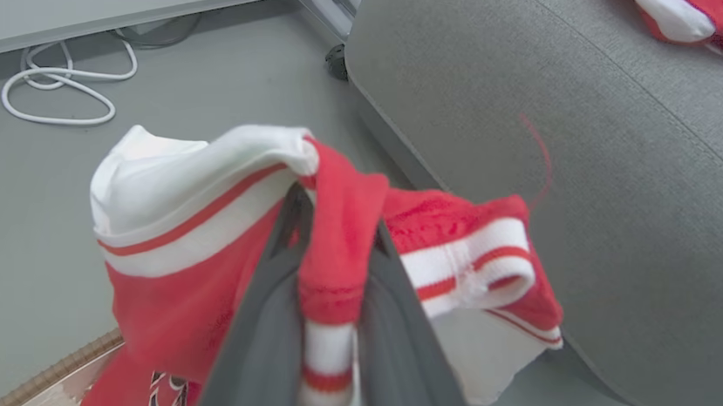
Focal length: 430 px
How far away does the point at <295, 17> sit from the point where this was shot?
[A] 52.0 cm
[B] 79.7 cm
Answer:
[B] 79.7 cm
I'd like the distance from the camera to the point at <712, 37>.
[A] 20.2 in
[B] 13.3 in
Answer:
[B] 13.3 in
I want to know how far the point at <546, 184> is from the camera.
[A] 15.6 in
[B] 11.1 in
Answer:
[A] 15.6 in
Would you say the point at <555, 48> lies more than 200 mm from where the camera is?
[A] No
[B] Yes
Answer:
[B] Yes
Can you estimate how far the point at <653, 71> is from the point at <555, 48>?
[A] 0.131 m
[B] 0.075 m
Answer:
[B] 0.075 m
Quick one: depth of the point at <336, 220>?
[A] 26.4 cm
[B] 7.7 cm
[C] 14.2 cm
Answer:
[B] 7.7 cm
